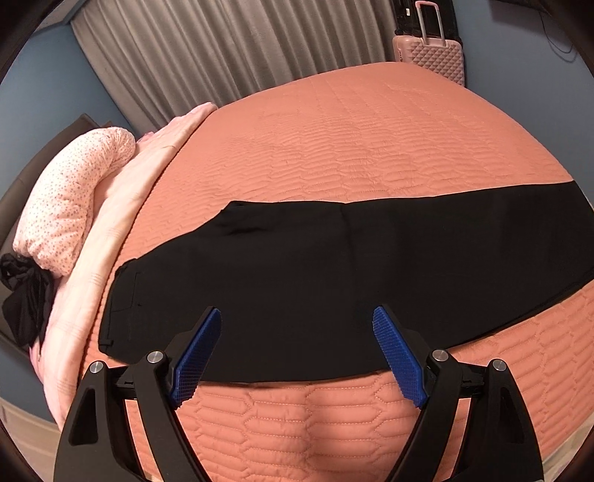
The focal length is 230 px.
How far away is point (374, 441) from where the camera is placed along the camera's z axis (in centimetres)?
14.8

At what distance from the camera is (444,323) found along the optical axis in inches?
7.28

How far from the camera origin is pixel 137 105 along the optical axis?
1339 mm

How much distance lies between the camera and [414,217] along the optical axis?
258 mm

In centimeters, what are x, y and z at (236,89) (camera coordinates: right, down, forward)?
(-48.6, -123.2, 137.3)

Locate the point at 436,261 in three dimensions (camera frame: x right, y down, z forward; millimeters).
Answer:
(149, 11, 222)

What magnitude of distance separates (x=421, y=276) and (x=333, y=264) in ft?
0.327

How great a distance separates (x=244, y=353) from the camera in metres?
0.229

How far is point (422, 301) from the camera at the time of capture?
0.671 ft

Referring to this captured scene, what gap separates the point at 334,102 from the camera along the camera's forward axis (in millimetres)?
593

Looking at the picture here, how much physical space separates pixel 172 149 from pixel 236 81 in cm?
101.1

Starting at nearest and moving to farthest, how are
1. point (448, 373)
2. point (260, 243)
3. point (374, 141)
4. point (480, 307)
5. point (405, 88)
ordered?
point (448, 373) → point (480, 307) → point (260, 243) → point (374, 141) → point (405, 88)

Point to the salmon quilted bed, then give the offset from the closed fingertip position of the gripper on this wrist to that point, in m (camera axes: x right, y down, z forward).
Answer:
[353,141], offset (0.109, -0.266, 0.298)

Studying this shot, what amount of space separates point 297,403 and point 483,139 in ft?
1.849

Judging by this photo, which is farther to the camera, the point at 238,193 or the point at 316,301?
the point at 238,193

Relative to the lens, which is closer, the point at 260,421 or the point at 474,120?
the point at 260,421

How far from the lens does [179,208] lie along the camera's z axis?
19.00 inches

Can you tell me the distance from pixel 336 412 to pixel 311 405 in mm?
26

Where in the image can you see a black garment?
(22,296)

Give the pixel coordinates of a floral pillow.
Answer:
(74, 193)
